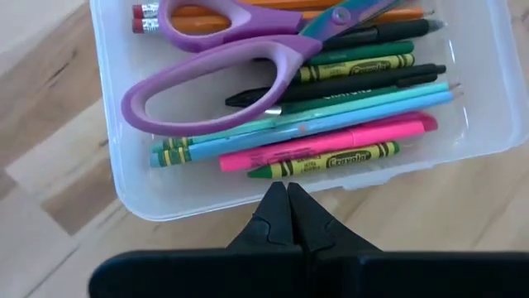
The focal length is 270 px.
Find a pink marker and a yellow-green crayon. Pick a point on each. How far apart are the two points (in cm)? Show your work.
Pink marker: at (407, 125), depth ≈ 15.6 cm
Yellow-green crayon: at (298, 166), depth ≈ 14.3 cm
Gap across the image ≈ 6.9 cm
Depth gap = 15.6 − 14.3 = 1.3 cm
Distance = √(gap across the image² + depth gap²) = √(6.9² + 1.3²) = 7.0 cm
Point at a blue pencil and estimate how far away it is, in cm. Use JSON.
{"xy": [202, 151], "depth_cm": 13.2}
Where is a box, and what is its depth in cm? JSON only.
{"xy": [173, 193], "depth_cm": 13.9}
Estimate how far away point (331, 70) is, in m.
0.15
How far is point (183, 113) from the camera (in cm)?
14.4
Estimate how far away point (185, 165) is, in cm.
14.1
